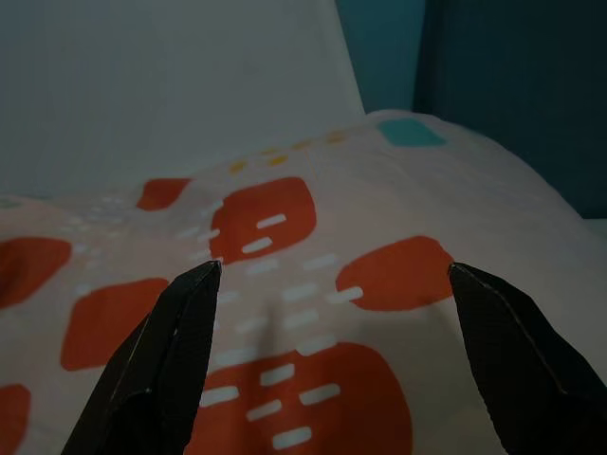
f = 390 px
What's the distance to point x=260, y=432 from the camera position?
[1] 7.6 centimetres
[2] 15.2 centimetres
[2]
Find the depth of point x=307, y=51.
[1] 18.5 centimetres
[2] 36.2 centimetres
[2]
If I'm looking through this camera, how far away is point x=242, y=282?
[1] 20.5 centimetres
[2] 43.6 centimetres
[1]
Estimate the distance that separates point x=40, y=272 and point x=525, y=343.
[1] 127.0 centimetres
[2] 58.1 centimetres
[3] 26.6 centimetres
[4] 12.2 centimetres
[3]
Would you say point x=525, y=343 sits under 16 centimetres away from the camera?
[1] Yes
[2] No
[1]
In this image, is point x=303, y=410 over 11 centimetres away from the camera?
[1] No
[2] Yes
[2]
